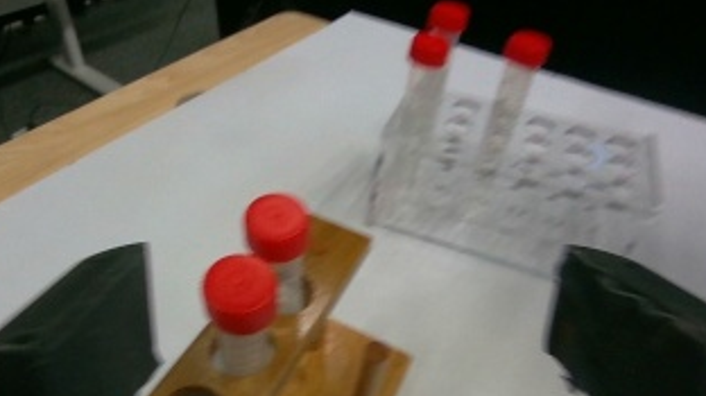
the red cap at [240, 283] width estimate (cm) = 2
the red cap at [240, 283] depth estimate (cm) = 13
